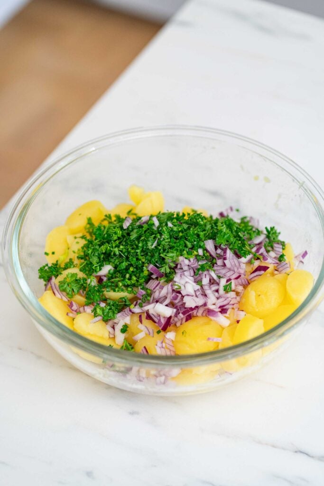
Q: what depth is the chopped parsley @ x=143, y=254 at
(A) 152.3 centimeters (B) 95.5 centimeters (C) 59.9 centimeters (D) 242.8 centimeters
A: C
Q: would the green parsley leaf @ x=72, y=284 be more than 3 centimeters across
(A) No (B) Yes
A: A
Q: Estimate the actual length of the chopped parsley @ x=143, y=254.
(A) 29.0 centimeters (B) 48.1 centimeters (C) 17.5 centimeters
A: C
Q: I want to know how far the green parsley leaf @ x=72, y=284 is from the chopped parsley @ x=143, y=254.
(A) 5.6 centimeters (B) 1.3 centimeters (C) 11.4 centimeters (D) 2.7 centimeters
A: A
